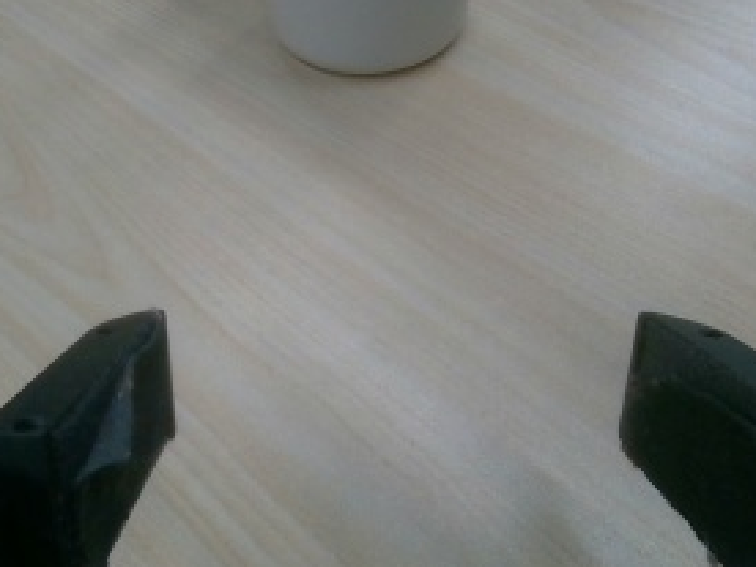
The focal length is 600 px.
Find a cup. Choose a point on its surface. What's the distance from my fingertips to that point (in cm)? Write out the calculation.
Where the fingertips would meet: at (388, 335), depth: about 11.2 cm
Cup: at (371, 20), depth: about 18.5 cm
Ahead = object depth - fingertip depth = 18.5 - 11.2 = 7.3 cm
Right of the fingertips: about 0.0 cm
Down from the fingertips: about -9.4 cm
Total distance = sqrt(ahead^2 + right^2 + down^2) = sqrt(7.3^2 + 0.0^2 + (-9.4)^2) = 11.9 cm
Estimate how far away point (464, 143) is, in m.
0.183
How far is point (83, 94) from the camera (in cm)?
20.7
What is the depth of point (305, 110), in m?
0.195
